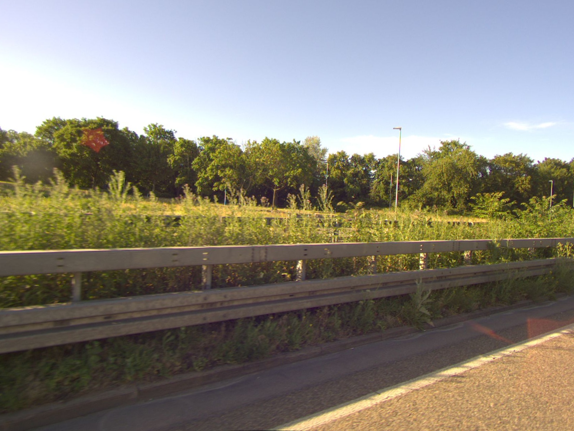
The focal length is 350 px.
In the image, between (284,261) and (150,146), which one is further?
(150,146)

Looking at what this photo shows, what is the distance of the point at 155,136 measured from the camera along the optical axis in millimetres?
64245

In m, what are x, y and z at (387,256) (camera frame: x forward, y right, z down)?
(6.37, 1.78, 0.70)

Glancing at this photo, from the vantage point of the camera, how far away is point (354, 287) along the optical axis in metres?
4.70

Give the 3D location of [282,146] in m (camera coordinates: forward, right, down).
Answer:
(71.30, -0.99, -13.44)

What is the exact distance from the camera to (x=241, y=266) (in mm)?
4155

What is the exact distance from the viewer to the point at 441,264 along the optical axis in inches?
237

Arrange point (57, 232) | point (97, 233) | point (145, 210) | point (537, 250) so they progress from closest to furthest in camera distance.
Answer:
point (57, 232)
point (97, 233)
point (145, 210)
point (537, 250)

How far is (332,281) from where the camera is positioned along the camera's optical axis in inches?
176

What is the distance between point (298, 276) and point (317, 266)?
18.1 inches

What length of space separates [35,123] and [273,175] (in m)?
54.8

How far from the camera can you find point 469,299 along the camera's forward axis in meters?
6.09

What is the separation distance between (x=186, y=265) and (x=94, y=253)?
3.81 feet

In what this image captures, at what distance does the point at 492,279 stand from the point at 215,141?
2277 inches

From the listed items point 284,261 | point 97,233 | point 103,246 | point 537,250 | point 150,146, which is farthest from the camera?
point 150,146

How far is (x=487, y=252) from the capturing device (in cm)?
689

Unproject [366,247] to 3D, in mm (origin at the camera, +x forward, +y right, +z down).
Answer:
(5089, 1126, 434)

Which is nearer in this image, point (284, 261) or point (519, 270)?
point (284, 261)

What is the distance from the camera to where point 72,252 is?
2.97 meters

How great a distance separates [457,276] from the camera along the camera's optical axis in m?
6.05

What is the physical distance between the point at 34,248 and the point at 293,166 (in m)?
67.4

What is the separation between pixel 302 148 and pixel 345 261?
68.2 m

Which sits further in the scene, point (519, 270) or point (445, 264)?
point (519, 270)
